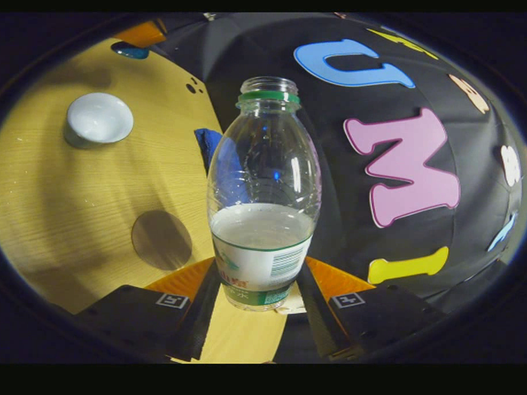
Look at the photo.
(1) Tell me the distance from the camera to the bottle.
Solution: Approximately 3.3 inches.
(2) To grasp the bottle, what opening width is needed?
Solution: My estimate is 2.3 inches.
